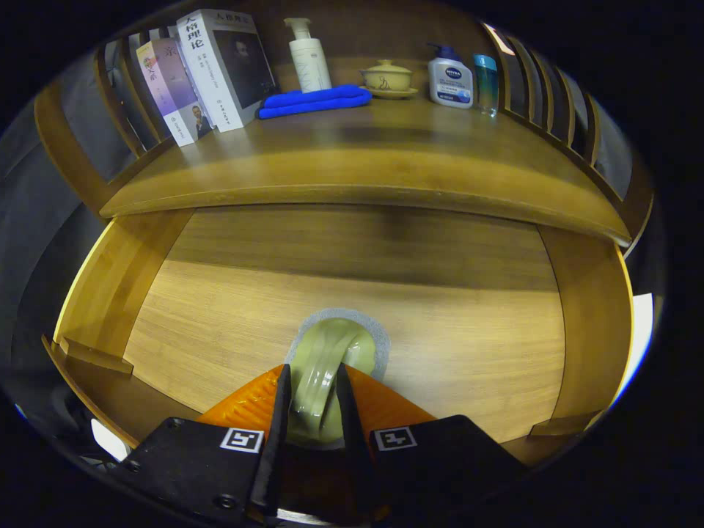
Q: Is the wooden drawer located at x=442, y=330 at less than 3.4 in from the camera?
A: nope
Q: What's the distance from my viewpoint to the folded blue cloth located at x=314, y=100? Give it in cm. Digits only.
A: 21.6
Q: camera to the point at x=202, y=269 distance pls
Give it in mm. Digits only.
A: 229
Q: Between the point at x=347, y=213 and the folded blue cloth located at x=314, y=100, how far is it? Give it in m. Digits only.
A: 0.165
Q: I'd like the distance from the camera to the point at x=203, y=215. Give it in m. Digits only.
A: 0.288
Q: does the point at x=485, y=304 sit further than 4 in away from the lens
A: yep
